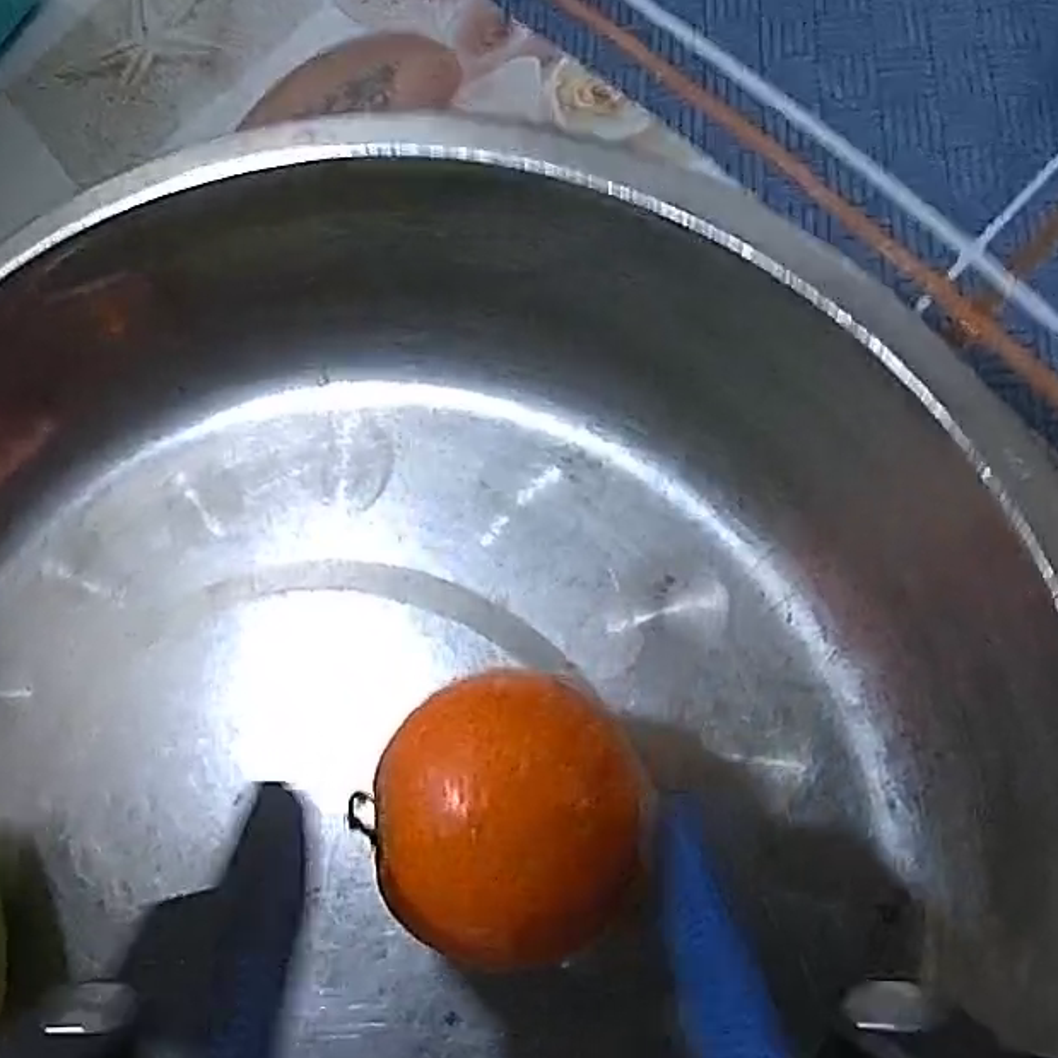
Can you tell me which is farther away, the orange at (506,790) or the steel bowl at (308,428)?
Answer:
the steel bowl
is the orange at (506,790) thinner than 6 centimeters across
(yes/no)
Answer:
yes
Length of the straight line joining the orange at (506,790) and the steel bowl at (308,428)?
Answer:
0.083 meters
